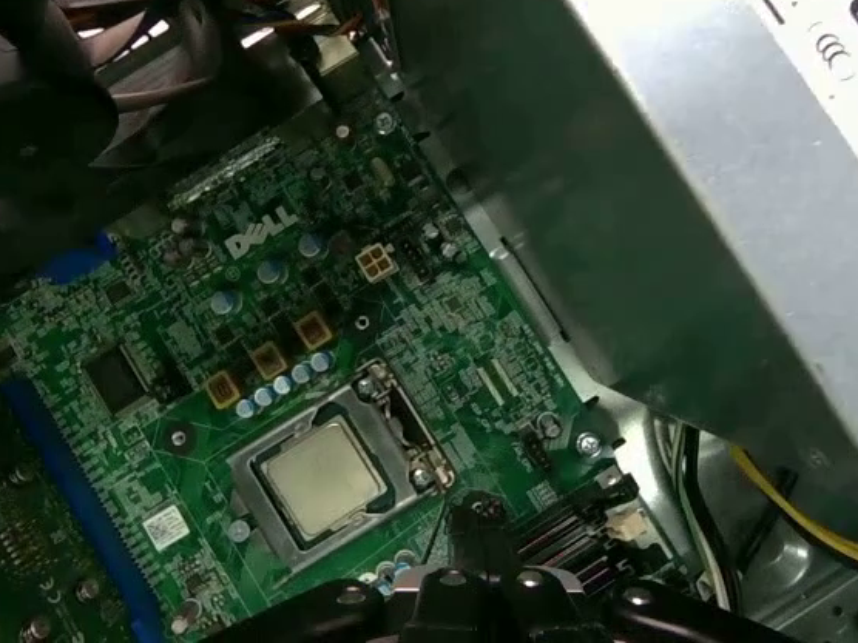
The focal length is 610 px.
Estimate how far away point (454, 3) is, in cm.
11.6
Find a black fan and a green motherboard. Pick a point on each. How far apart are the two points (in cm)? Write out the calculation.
Black fan: at (40, 148), depth ≈ 12.0 cm
Green motherboard: at (301, 358), depth ≈ 21.0 cm
Offset across the image ≈ 6.2 cm
Depth offset = 21.0 − 12.0 = 9.0 cm
Straight-line distance = √(offset across the image² + depth offset²) = √(6.2² + 9.0²) = 10.9 cm
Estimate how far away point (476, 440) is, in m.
0.211
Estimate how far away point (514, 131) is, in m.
0.129
